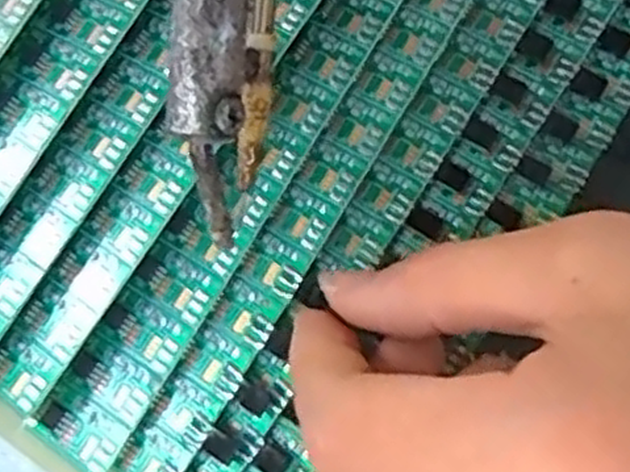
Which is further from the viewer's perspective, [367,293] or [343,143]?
[343,143]

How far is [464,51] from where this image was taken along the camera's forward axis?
0.19 metres

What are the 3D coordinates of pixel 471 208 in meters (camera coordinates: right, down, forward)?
(0.035, -0.006, 0.187)

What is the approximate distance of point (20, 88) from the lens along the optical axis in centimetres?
18.3

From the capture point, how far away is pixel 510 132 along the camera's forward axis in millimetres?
189

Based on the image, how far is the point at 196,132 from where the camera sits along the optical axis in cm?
14.5

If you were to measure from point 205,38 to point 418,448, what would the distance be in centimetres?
7.6

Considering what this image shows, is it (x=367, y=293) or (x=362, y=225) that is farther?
(x=362, y=225)

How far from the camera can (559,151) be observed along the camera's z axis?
19.0 cm

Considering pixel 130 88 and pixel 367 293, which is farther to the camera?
pixel 130 88

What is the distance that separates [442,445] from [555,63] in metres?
0.11

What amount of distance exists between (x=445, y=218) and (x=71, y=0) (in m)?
0.10

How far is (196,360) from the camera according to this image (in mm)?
182

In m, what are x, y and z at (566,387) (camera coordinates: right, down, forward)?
(0.033, 0.020, 0.112)

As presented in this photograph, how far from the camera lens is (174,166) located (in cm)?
18.0

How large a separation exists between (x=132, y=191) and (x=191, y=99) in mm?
43

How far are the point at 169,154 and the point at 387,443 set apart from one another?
0.283ft

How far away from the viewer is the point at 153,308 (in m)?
0.18

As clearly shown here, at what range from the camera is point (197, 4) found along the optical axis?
5.53 inches

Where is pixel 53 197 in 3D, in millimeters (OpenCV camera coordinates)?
(-56, -8, 180)

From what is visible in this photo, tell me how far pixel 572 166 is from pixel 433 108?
0.112 feet
